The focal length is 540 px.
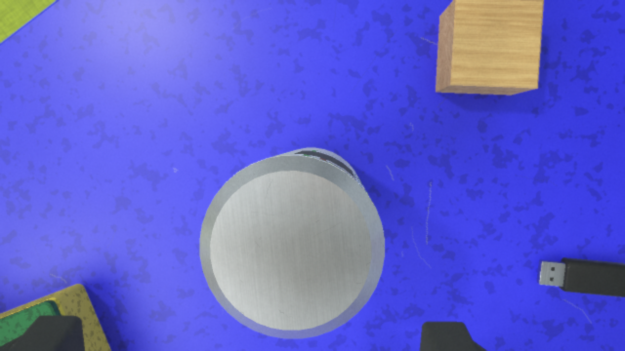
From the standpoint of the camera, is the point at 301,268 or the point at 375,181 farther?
the point at 375,181

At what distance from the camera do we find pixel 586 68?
273mm

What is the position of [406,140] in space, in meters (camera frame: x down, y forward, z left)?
(-0.018, 0.280, -0.049)

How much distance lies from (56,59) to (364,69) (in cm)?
16.2

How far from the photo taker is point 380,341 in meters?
0.29

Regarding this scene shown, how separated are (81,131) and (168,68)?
0.06 metres

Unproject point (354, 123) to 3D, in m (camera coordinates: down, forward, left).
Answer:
(-0.027, 0.280, -0.021)

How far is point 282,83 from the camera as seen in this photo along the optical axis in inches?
11.04

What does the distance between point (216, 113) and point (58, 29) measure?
94 millimetres

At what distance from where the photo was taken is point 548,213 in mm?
279

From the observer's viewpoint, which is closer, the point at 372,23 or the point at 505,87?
the point at 505,87

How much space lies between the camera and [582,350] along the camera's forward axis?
28.3 centimetres

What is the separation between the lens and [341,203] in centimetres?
14.9

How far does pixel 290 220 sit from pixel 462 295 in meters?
0.17

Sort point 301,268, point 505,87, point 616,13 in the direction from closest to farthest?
point 301,268 → point 505,87 → point 616,13

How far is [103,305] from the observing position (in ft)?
0.96

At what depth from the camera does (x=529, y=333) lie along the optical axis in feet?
0.93
